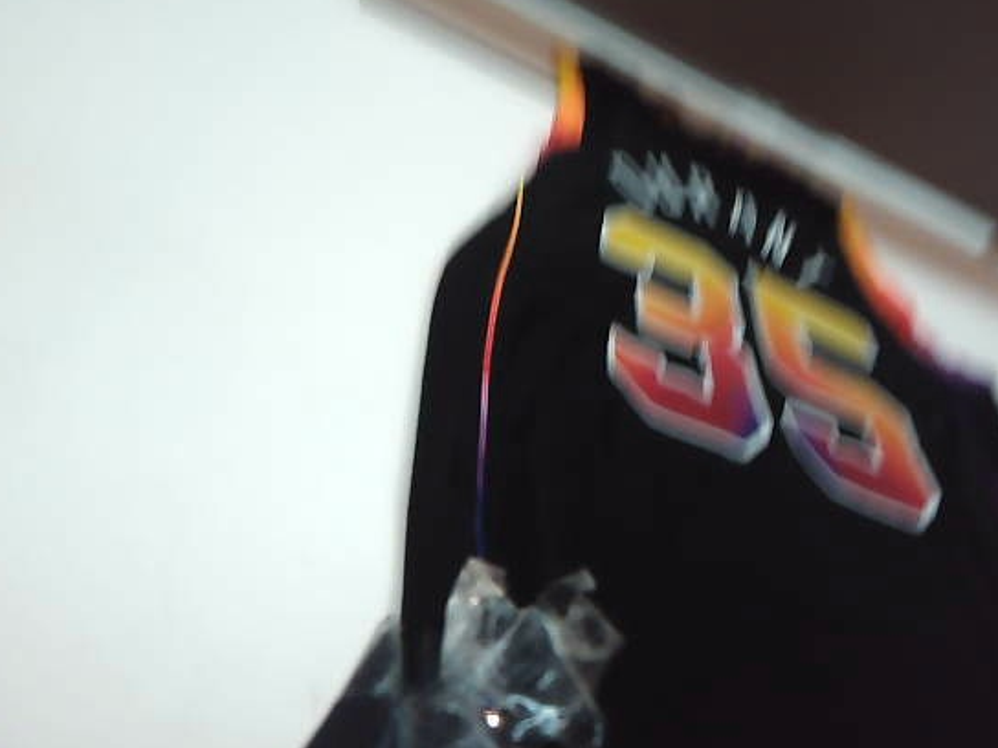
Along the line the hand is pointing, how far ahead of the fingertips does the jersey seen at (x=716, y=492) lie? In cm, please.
approximately 23.5 cm

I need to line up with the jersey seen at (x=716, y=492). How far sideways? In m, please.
right 0.110 m

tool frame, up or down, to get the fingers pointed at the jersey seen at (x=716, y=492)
down

